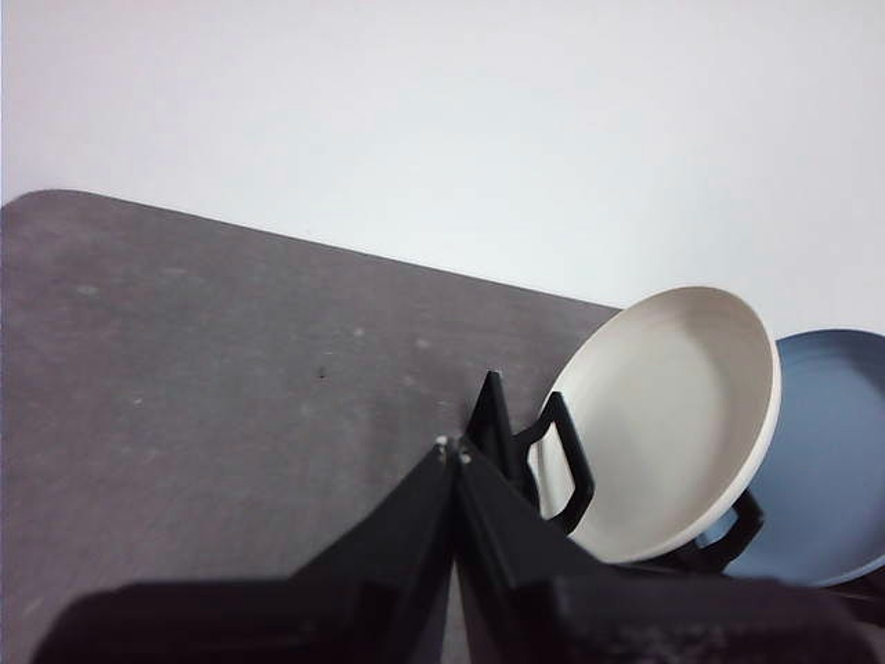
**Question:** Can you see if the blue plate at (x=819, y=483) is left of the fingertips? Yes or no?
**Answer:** no

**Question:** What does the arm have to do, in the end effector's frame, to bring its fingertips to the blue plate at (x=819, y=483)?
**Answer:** right by 0.253 m, down by 0.179 m and forward by 0.258 m

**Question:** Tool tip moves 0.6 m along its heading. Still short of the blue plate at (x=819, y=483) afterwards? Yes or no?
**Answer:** no

